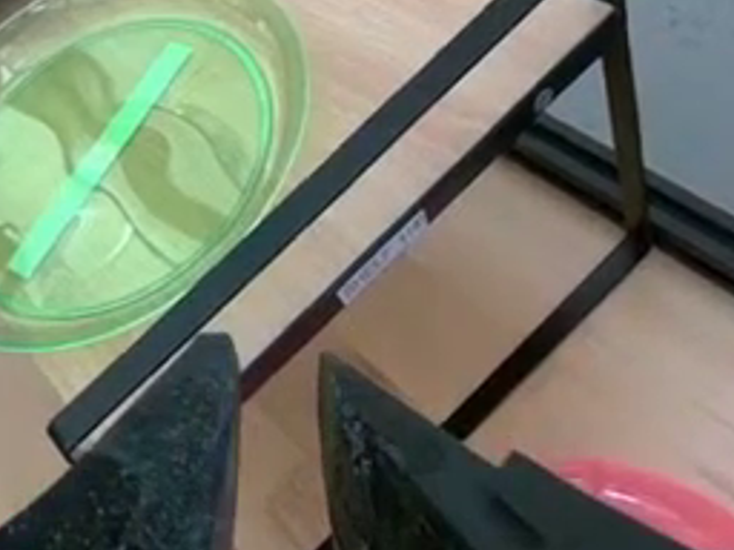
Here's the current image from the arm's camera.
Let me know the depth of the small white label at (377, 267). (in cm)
roughly 27.2 cm
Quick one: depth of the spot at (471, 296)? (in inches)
roughly 16.3 in
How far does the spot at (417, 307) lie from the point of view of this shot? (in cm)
roughly 41.8 cm
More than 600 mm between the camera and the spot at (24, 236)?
no
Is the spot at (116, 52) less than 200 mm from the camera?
no
